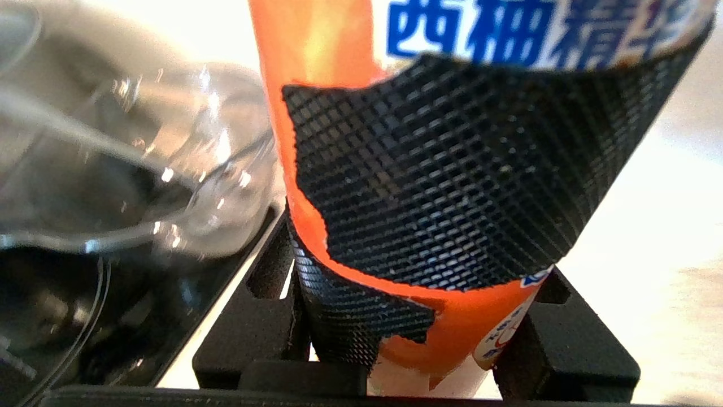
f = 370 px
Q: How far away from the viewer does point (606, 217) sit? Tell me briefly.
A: Estimated at 27.4 cm.
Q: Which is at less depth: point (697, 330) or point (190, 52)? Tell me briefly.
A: Point (697, 330) is nearer.
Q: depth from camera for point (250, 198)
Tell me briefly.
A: It's about 27.8 cm away.
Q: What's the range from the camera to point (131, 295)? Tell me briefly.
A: Depth: 25.8 cm.
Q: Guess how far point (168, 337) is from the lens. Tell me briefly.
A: Maybe 24.8 cm.
